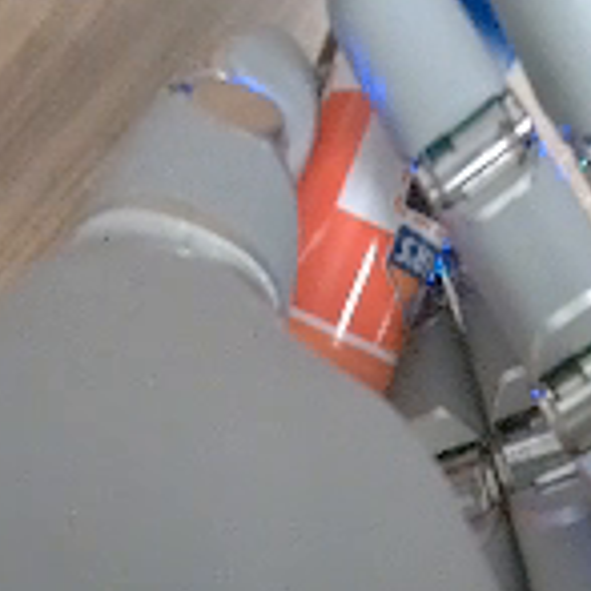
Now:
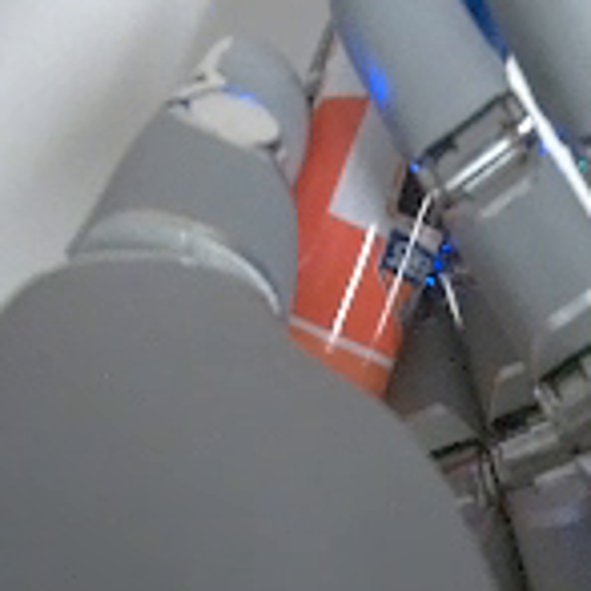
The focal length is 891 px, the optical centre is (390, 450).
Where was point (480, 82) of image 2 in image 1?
moved
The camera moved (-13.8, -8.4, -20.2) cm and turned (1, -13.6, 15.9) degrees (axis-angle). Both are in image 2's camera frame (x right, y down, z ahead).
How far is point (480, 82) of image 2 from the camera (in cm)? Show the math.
Same point in image 1: it moved, so can't triangulate
Depth ≈ 11.1 cm
